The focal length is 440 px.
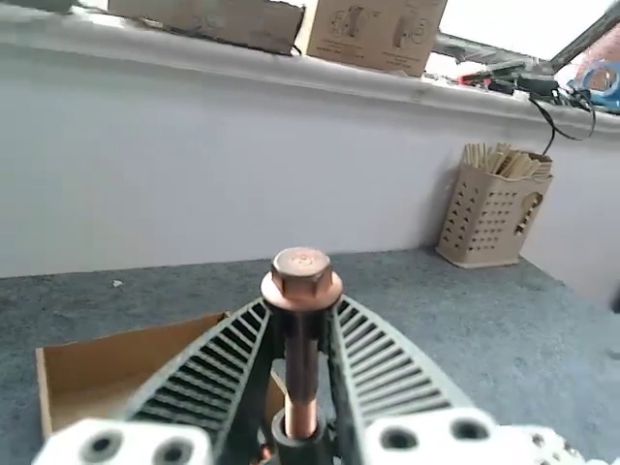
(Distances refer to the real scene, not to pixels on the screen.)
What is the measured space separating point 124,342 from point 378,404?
12.21 inches

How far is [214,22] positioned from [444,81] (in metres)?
0.331

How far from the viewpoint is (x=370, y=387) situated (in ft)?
0.292

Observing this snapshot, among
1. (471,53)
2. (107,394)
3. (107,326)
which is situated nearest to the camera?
(107,394)

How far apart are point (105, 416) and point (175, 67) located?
0.308 meters

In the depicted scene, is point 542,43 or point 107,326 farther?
point 542,43

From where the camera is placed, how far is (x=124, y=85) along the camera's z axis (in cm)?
42.4

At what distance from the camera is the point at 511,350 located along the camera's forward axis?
515 mm

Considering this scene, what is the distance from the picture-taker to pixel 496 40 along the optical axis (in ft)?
3.260

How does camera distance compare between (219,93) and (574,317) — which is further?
(574,317)

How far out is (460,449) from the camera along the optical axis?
0.231 ft

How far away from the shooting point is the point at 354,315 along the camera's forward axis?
11.6 cm

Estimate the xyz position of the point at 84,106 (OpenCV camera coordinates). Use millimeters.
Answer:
(-213, -119, 417)

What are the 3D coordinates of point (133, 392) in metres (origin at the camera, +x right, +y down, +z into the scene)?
(-0.142, 0.130, 0.353)

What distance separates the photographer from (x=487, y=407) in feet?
1.379

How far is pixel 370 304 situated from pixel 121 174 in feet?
1.060

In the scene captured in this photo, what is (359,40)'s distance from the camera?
20.98 inches

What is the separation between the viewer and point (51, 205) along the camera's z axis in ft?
1.460

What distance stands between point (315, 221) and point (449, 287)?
0.214 metres

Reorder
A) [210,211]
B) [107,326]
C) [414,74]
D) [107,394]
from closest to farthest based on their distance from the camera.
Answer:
[107,394], [107,326], [210,211], [414,74]

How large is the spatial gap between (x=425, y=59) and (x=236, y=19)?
276 mm

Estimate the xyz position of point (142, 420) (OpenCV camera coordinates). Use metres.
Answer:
(-0.031, 0.035, 0.081)

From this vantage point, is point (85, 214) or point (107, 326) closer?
point (107, 326)
